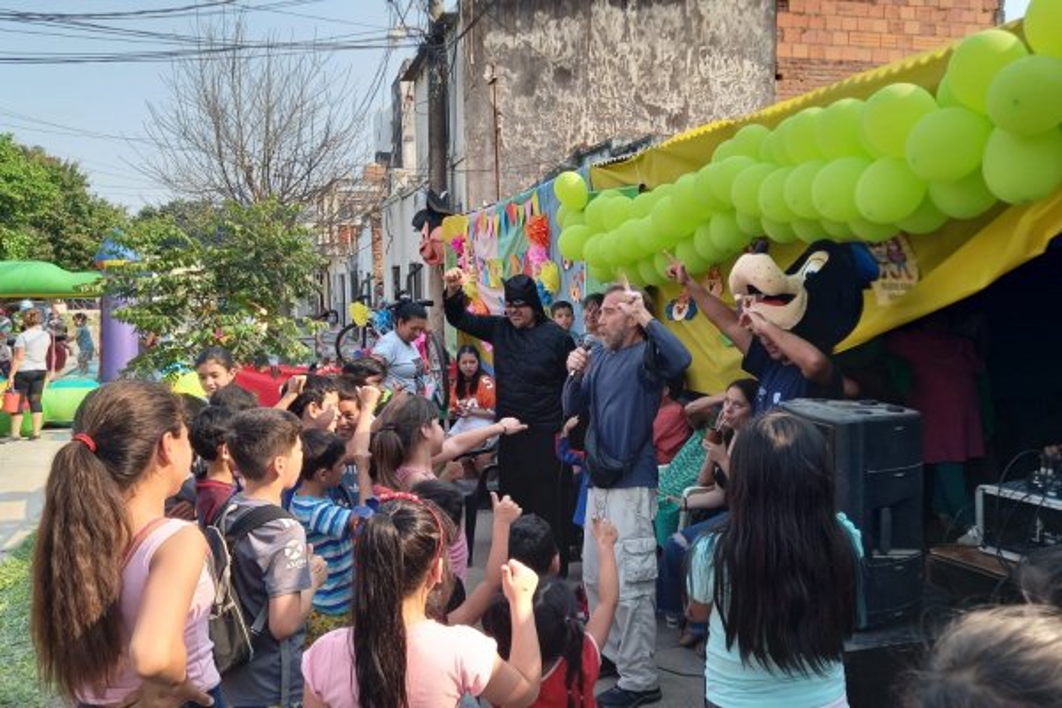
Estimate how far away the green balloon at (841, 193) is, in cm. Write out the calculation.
Opposite edges: (839, 157), (839, 223)
Physical size ≈ 27.2 cm
Size in the image = 223 - 157 = 66 px
Focal length ≈ 890 px
Depth = focal length * physical size / size in the image = 890 * 27.2 / 66 = 366.8 cm
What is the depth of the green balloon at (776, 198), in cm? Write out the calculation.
Opposite edges: (782, 166), (783, 222)
Physical size ≈ 25.8 cm
Size in the image = sqrt((783 - 782)^2 + (222 - 166)^2) = 56 px
Depth = focal length * physical size / size in the image = 890 * 25.8 / 56 = 410.0 cm
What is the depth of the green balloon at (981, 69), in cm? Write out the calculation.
Opposite edges: (1011, 32), (959, 103)
Physical size ≈ 30.2 cm
Size in the image = sqrt((1011 - 959)^2 + (103 - 32)^2) = 88 px
Depth = focal length * physical size / size in the image = 890 * 30.2 / 88 = 305.4 cm
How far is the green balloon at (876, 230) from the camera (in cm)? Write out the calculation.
Opposite edges: (848, 224), (897, 235)
Physical size ≈ 21.4 cm
Size in the image = sqrt((897 - 848)^2 + (235 - 224)^2) = 50 px
Depth = focal length * physical size / size in the image = 890 * 21.4 / 50 = 380.9 cm
